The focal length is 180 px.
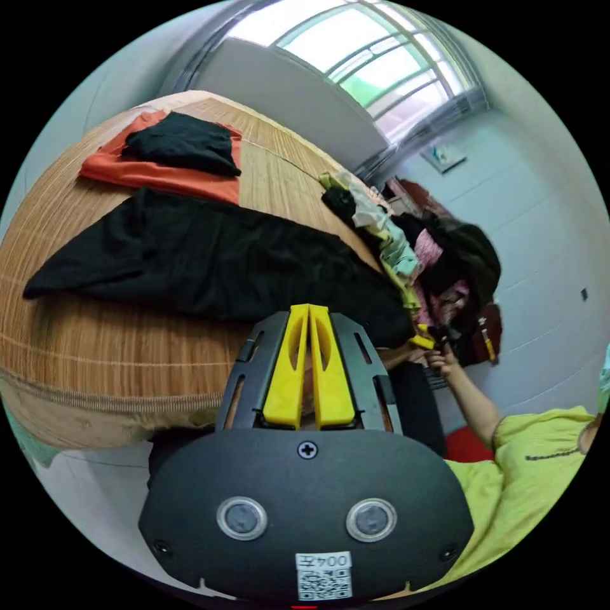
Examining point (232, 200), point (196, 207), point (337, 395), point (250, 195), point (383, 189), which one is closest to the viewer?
point (337, 395)

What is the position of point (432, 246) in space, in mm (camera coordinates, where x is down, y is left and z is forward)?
(-297, -584, 679)

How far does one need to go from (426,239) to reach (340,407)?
93.7 cm

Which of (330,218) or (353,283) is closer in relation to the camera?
(353,283)

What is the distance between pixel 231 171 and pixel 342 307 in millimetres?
364

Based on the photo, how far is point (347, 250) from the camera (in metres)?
0.453

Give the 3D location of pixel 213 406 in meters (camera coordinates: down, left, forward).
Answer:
(0.097, 0.093, 0.151)

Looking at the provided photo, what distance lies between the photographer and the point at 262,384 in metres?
0.071

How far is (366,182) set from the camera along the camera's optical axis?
1.968 metres

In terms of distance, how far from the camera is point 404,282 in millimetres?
643

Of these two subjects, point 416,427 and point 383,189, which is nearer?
point 416,427

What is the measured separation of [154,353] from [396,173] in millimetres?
2847

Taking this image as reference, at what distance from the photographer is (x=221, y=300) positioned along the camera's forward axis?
0.639 feet

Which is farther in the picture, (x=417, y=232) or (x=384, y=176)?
(x=384, y=176)

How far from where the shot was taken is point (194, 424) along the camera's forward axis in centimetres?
13.4

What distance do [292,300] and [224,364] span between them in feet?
0.448

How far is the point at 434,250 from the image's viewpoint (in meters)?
0.671

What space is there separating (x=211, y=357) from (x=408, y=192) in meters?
2.444

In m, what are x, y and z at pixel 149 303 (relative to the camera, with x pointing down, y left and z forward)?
(-0.007, 0.161, 0.142)

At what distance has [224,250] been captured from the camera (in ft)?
0.751

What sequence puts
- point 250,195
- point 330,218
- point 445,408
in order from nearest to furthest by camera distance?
1. point 250,195
2. point 330,218
3. point 445,408

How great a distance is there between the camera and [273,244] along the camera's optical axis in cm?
29.7

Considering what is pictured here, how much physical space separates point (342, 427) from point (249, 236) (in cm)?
28.7
